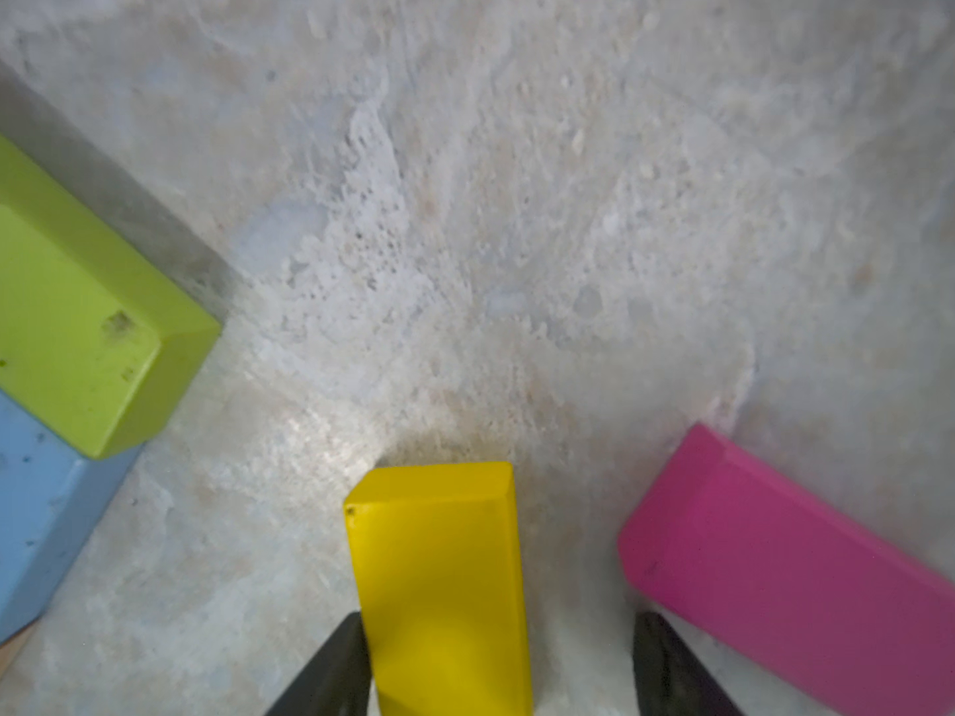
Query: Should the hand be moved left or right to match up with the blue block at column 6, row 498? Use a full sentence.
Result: From the hand's current position, the blue block at column 6, row 498 is to the left.
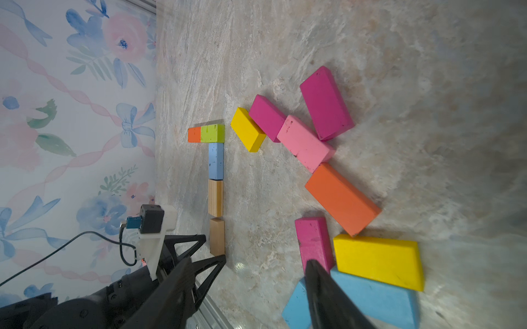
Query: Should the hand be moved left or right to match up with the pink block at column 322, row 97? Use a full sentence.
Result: From the hand's current position, the pink block at column 322, row 97 is to the right.
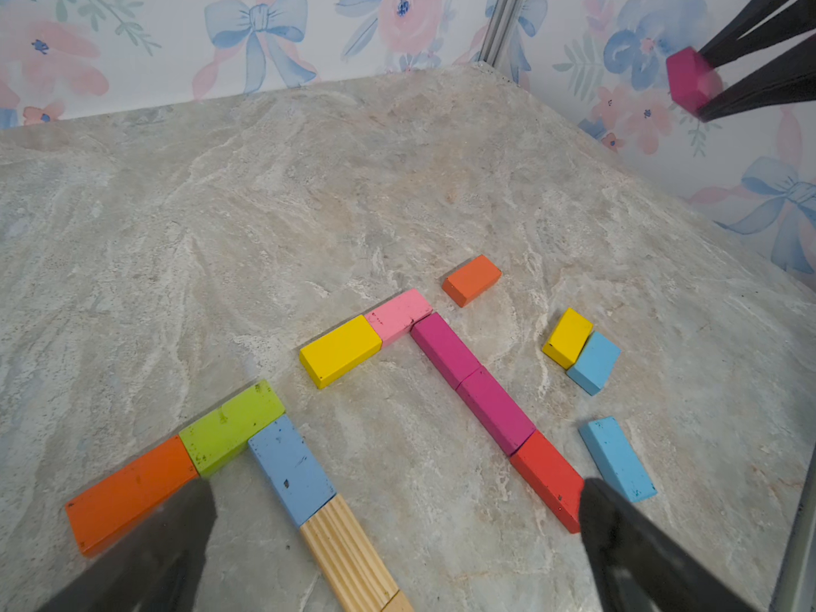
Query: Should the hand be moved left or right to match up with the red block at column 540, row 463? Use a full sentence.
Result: From the hand's current position, the red block at column 540, row 463 is to the right.
